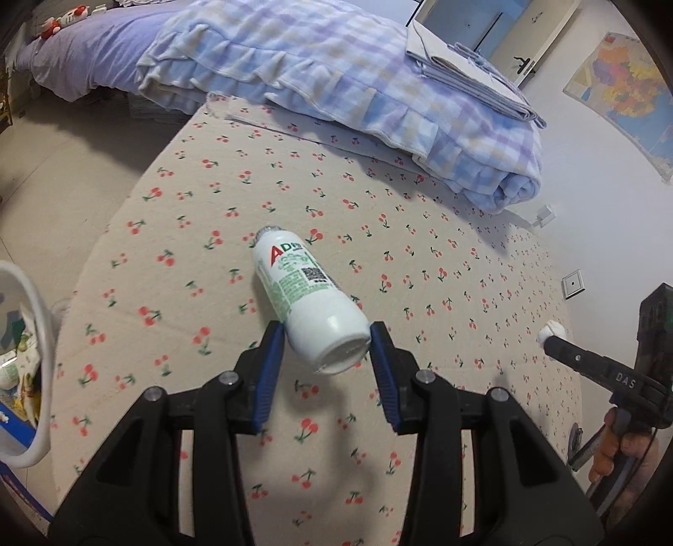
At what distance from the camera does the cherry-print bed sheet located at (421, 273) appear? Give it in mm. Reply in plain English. Along the camera's viewing axis, the cherry-print bed sheet located at (421, 273) is 256mm out.
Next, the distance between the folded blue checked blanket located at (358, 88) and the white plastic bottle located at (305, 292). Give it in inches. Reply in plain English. Taking depth into account, the folded blue checked blanket located at (358, 88) and the white plastic bottle located at (305, 292) are 10.5in apart.
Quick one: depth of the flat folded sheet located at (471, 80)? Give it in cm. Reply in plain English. Seen from the camera, the flat folded sheet located at (471, 80) lies at a depth of 23.7cm.
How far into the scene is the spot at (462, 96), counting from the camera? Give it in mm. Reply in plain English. Measured from the camera, the spot at (462, 96) is 256mm away.
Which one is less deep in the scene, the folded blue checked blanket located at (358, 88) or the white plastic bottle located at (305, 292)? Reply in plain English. Of the folded blue checked blanket located at (358, 88) and the white plastic bottle located at (305, 292), the one in front from the camera's view is the white plastic bottle.
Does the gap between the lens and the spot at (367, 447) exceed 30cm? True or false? False
